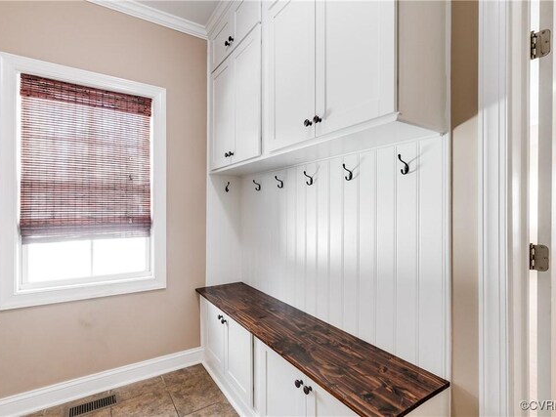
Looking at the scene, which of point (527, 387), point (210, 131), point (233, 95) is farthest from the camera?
point (210, 131)

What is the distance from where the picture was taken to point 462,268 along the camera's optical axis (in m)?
1.17

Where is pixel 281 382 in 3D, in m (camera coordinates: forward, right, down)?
(1.50, 0.02, 0.87)

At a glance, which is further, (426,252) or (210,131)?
(210,131)

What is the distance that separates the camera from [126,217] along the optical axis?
2198 mm

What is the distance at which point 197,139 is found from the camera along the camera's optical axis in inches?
97.2

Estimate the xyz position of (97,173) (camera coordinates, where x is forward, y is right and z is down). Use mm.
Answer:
(2085, -1286, -250)

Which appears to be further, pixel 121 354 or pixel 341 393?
pixel 121 354

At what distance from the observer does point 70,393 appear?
1.97 m

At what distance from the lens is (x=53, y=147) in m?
1.94

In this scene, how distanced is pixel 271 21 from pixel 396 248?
1365mm

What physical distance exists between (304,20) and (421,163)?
2.78 ft

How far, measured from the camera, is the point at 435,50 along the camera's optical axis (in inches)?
45.9

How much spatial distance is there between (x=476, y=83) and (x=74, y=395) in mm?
2851

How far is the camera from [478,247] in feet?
3.68

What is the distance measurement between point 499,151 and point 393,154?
427mm

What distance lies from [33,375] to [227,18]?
2735 mm

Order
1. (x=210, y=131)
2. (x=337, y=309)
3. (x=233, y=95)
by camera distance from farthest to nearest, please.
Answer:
1. (x=210, y=131)
2. (x=233, y=95)
3. (x=337, y=309)

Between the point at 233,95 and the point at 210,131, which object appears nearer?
the point at 233,95

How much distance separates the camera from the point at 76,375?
2003 mm

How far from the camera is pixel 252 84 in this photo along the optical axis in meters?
1.82

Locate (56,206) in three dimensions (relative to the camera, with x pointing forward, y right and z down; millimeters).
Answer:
(1948, -1482, -13)

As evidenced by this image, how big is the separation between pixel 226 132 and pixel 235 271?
122 centimetres
